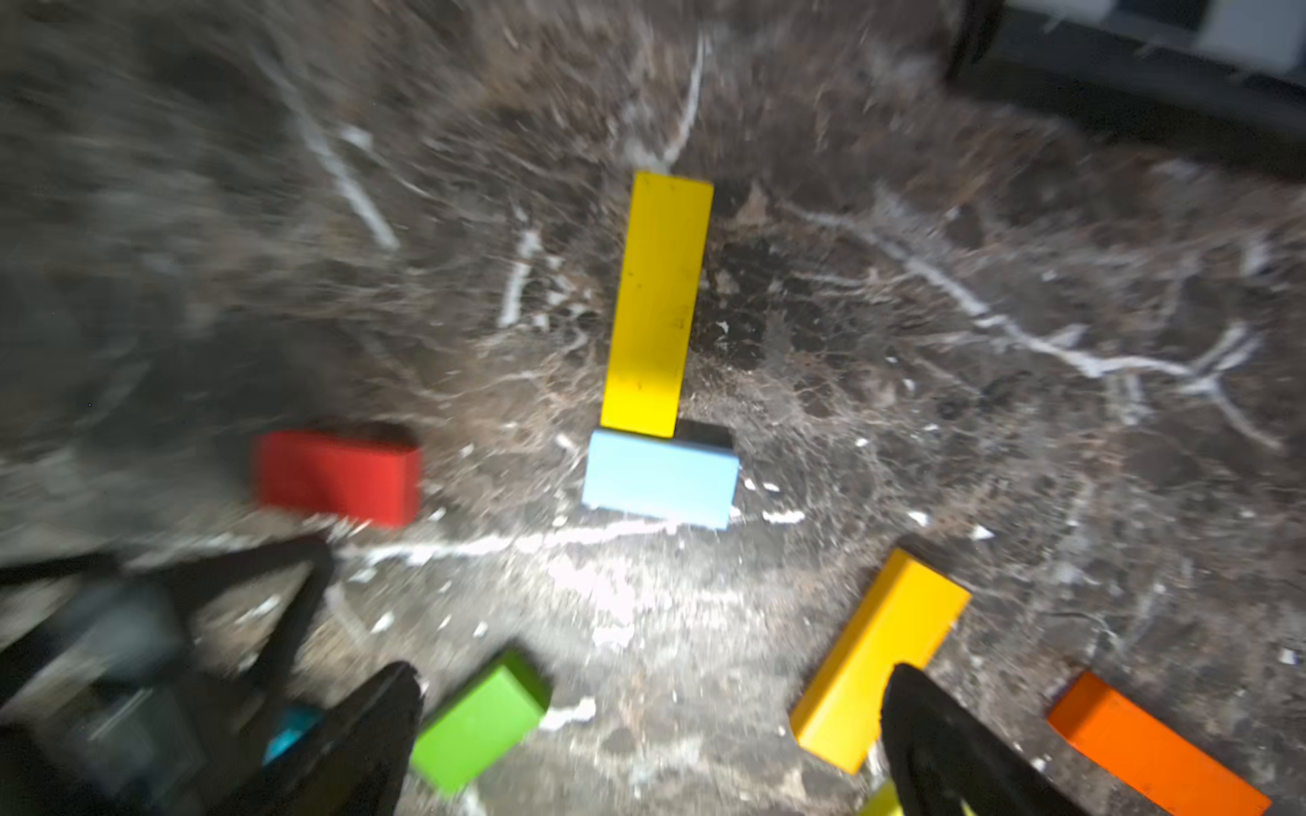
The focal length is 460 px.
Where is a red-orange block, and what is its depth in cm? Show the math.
Position in the image: (320, 471)
Endpoints: (332, 514), (343, 438)
Size in pixels = √((343 − 332)² + (514 − 438)²) = 77 px
True size ≈ 3.0 cm
Distance from the camera = focal length × true size ÷ size in pixels = 460 × 3.0 ÷ 77 = 17.9 cm
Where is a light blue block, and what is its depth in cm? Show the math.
Position in the image: (668, 480)
Endpoints: (587, 464), (733, 491)
Size in pixels = √((733 − 587)² + (491 − 464)²) = 148 px
True size ≈ 5.9 cm
Distance from the camera = focal length × true size ÷ size in pixels = 460 × 5.9 ÷ 148 = 18.3 cm
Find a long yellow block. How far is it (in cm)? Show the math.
Position in the image: (668, 202)
Endpoints: (617, 299), (693, 310)
Size in pixels = √((693 − 617)² + (310 − 299)²) = 77 px
True size ≈ 2.9 cm
Distance from the camera = focal length × true size ÷ size in pixels = 460 × 2.9 ÷ 77 = 17.3 cm
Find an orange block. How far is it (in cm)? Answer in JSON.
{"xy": [1113, 732], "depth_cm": 19.9}
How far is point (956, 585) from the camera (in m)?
0.187
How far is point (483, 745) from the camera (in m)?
0.202
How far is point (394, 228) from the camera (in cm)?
18.8
